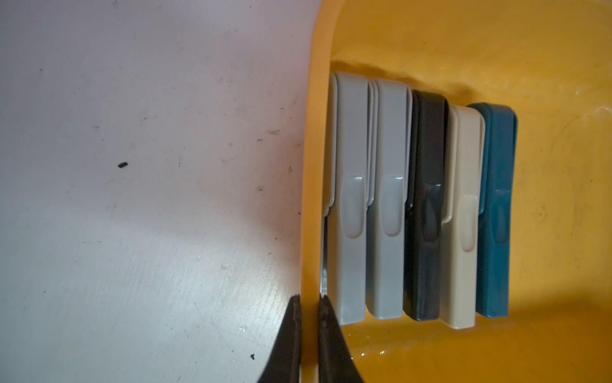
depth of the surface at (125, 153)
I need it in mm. 128 mm.
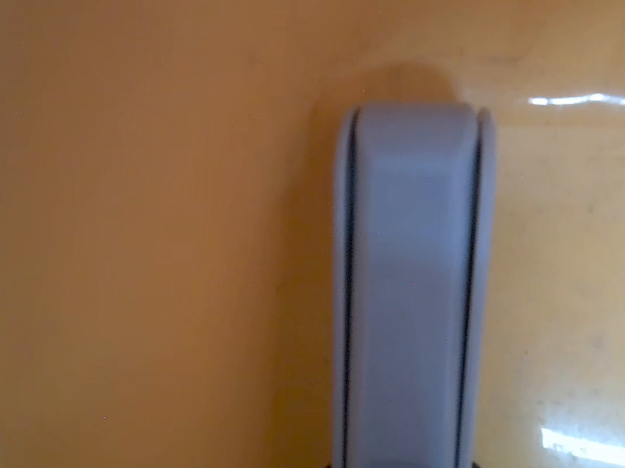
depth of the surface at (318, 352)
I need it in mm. 104 mm.
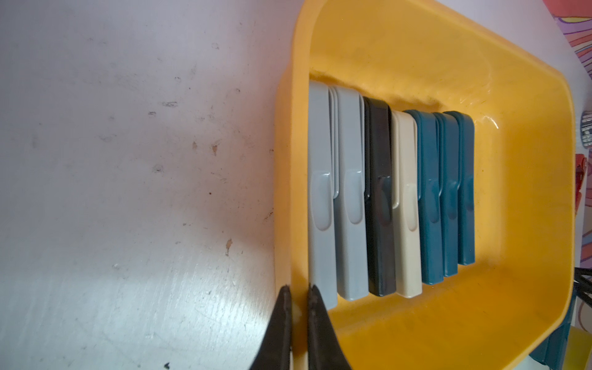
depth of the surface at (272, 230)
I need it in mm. 154 mm.
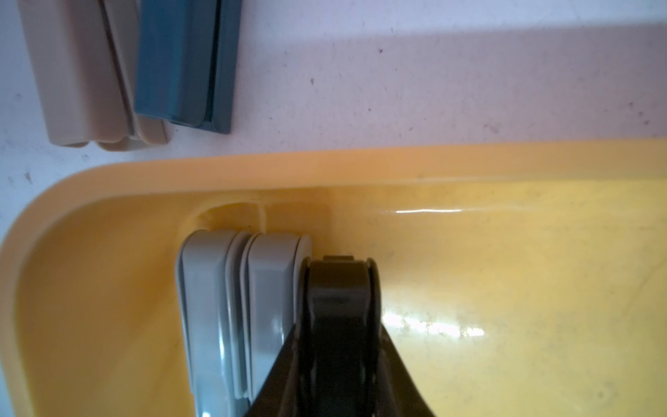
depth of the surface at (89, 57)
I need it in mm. 94 mm.
